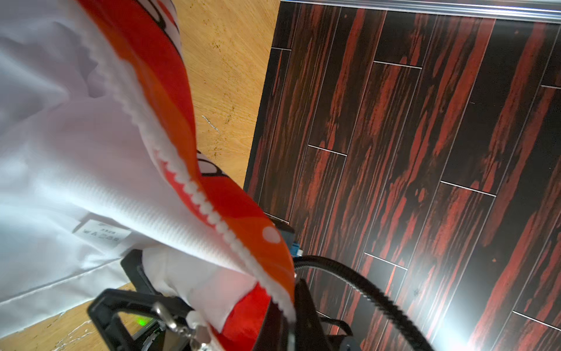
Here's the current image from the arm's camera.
[request] What's the z-distance of point <342, 128> from the camera? Reply in plain English.
[reply] That's 527 mm.
[request] Which is nearest the camera out of point <214, 59> and point <464, 314>? Reply in plain English.
[reply] Point <214, 59>, I think.
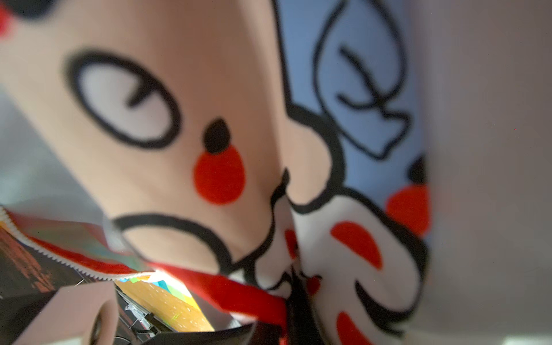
[request] What's the z-distance of point <256, 300> from the camera? Reply in plain English.
[reply] That's 70 mm.
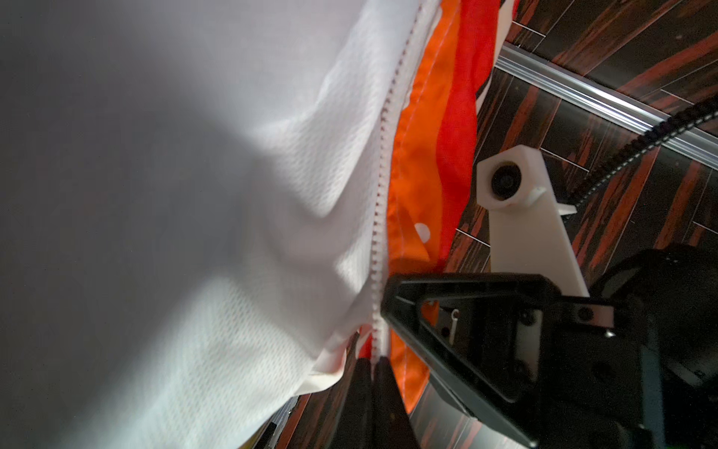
[request] What's the z-distance of point <398, 192> from the camera? Reply in plain English.
[reply] That's 89 mm.
